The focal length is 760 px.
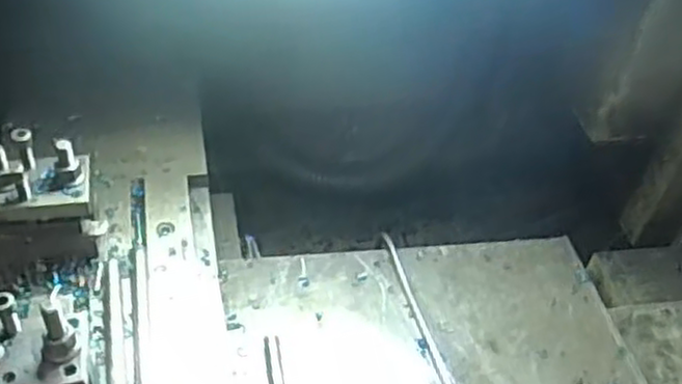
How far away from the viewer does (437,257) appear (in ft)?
2.869

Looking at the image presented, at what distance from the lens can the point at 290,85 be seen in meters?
1.147

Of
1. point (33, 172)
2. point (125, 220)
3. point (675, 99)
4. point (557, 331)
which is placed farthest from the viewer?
point (675, 99)

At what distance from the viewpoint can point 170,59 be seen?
34.32 inches

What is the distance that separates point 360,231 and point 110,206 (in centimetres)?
54.8

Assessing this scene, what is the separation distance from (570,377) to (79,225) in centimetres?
50.1

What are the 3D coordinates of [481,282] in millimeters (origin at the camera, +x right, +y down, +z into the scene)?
(158, 103, 852)

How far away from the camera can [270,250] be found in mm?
1190

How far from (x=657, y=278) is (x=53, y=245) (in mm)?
741

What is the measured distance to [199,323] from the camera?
66.8 centimetres

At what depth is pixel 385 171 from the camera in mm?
1208

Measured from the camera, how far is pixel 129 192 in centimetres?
76.6

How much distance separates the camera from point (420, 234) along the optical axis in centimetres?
123.7

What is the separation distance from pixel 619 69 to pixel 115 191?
616 mm

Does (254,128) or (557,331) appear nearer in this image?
(557,331)

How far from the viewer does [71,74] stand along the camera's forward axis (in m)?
0.827

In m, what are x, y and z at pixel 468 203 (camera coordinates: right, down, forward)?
(0.204, 0.020, 1.210)

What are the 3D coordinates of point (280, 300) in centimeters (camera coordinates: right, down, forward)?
(-6.2, 11.3, 78.7)

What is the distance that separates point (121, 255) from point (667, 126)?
0.720 m

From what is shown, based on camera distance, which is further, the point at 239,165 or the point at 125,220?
the point at 239,165

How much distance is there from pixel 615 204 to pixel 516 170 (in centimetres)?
15.3

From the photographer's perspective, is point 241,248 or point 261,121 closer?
point 241,248

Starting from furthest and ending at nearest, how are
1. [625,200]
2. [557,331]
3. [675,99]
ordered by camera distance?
1. [625,200]
2. [675,99]
3. [557,331]
